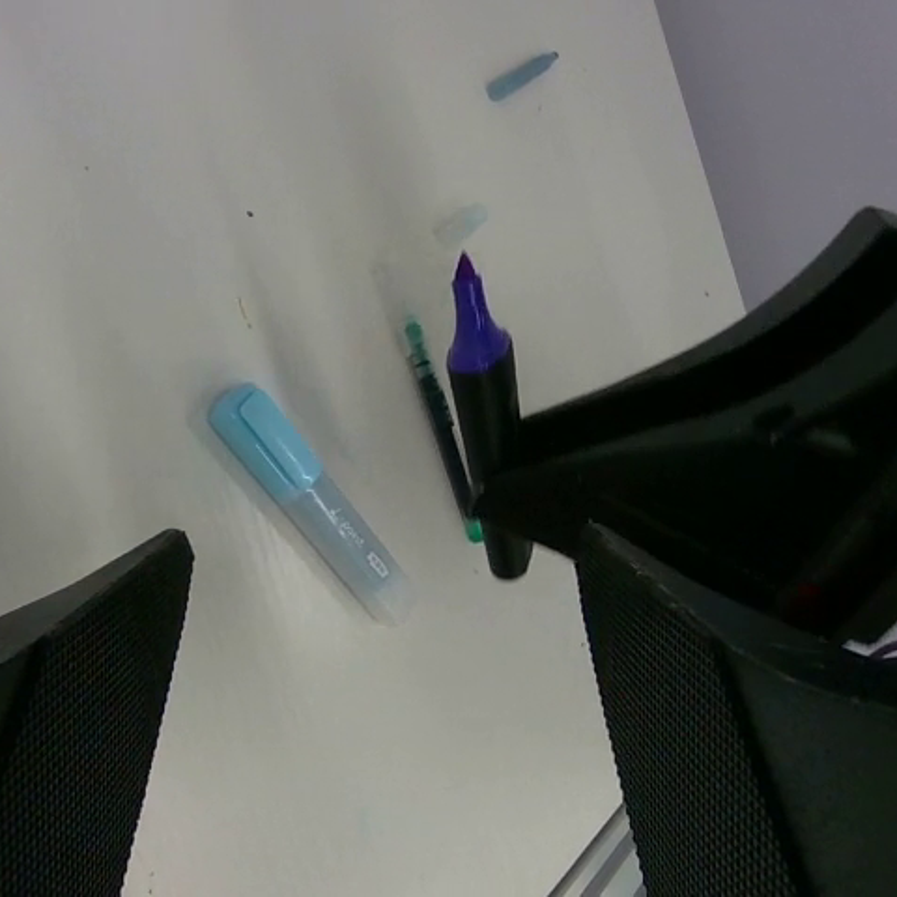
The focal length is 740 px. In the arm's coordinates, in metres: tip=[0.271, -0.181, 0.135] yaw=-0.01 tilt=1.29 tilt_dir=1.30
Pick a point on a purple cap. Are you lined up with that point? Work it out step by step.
Purple cap: at (481, 344)
Where the gripper would land if lowered straight down: (122, 599)
Error right in the picture ≈ 0.027 m
Error up in the picture ≈ 0.051 m
Picture right, in the arm's axes = (cos(yaw), sin(yaw)) = (cos(-0.01), sin(-0.01)) = (1.000, -0.010)
Picture up, in the arm's axes = (-sin(yaw), cos(yaw)) = (0.010, 1.000)
Move = error right * picture right + error up * picture up = 0.027 * (1.000, -0.010) + 0.051 * (0.010, 1.000) = (0.028, 0.051) m
Goal = tip + move = (0.271, -0.181) + (0.028, 0.051) = (0.299, -0.130) m
Length of the move = sqrt(0.028^2 + 0.051^2) = 0.058 m
Lined up (within 0.02 m)? 0.058 >= 0.02, so no
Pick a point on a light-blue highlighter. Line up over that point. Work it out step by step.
Light-blue highlighter: at (249, 421)
Where the gripper would land if lowered straight down: (122, 599)
Error right in the picture ≈ 0.034 m
Error up in the picture ≈ 0.066 m
Picture right, in the arm's axes = (cos(yaw), sin(yaw)) = (cos(-0.01), sin(-0.01)) = (1.000, -0.010)
Picture up, in the arm's axes = (-sin(yaw), cos(yaw)) = (0.010, 1.000)
Move = error right * picture right + error up * picture up = 0.034 * (1.000, -0.010) + 0.066 * (0.010, 1.000) = (0.035, 0.066) m
Goal = tip + move = (0.271, -0.181) + (0.035, 0.066) = (0.306, -0.115) m
Length of the move = sqrt(0.035^2 + 0.066^2) = 0.075 m
Lined up before the move (within 0.02 m)? 0.075 >= 0.02, so no
